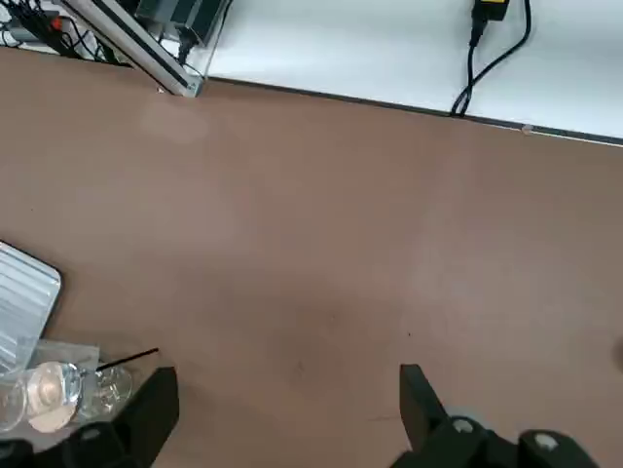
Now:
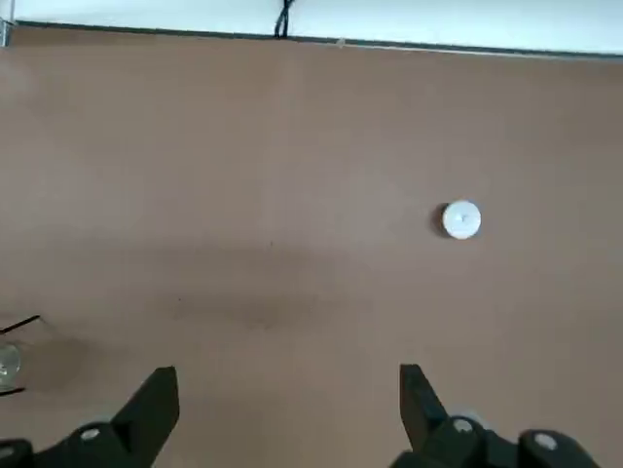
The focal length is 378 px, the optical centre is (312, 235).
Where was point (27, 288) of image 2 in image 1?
[158, 316]
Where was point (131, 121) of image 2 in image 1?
[290, 176]
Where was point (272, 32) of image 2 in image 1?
[449, 110]
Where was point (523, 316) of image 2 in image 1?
out of view
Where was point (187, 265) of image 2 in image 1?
[314, 332]
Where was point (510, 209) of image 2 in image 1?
out of view
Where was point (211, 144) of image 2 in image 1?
[365, 212]
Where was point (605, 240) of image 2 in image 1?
out of view
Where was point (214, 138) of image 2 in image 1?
[369, 207]
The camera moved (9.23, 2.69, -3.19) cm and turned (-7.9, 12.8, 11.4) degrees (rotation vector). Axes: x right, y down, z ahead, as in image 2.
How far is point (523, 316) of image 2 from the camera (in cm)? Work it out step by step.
Same point in image 1: out of view, so can't triangulate
Depth ≈ 54.9 cm
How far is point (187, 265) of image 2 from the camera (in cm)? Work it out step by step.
Same point in image 1: (314, 332)
Lens distortion: small
Corrected for the turn = (314, 332) rotated by (7.9, -12.8, -11.4) degrees = (244, 286)
Shift in x = 244 - 187 = 57 px
Pixels from centre = 244 - 312 = -68 px
Depth = (focal length · move right - pixels from centre · move ahead) / shift = (378 · 9.23 - (-68) · (-3.19)) / 57 = (3488.94 - 216.92) / 57 = 3272.02 / 57 = 57.4 cm
